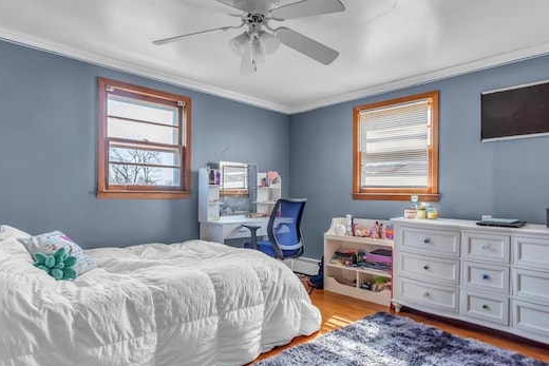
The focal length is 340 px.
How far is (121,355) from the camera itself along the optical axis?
1607mm

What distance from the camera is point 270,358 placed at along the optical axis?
221cm

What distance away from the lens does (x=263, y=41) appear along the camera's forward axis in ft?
7.45

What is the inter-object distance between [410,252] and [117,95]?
3196 millimetres

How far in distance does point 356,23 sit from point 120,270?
238 centimetres

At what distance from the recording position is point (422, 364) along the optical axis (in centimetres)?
216

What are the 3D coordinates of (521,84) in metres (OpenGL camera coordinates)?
(2.16, 0.86, -3.02)

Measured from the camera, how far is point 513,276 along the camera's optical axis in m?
2.58

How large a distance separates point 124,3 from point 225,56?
1.04m

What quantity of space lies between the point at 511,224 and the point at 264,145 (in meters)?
2.93

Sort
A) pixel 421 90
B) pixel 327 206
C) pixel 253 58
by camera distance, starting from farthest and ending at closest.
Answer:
pixel 327 206 > pixel 421 90 > pixel 253 58

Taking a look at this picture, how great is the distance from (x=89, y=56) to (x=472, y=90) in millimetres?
3600

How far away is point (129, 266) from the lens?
2.19 meters

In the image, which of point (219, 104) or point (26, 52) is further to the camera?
point (219, 104)

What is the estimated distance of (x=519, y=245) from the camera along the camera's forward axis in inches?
101

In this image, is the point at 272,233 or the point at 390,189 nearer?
the point at 272,233

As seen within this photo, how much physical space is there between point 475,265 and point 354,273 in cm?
147

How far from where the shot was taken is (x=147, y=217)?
3.44 metres

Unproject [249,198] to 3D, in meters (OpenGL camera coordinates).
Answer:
(-0.33, -0.21, -4.44)

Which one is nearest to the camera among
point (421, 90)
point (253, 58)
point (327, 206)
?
point (253, 58)

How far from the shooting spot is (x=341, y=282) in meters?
3.93

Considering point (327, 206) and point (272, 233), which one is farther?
point (327, 206)

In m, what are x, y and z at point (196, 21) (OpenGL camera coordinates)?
(-0.56, 1.17, -2.45)
